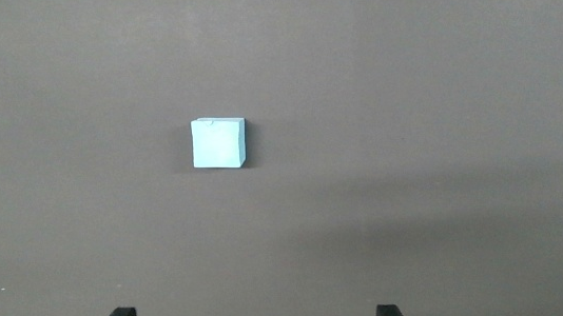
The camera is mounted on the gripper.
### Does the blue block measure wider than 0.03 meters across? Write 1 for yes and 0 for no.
1

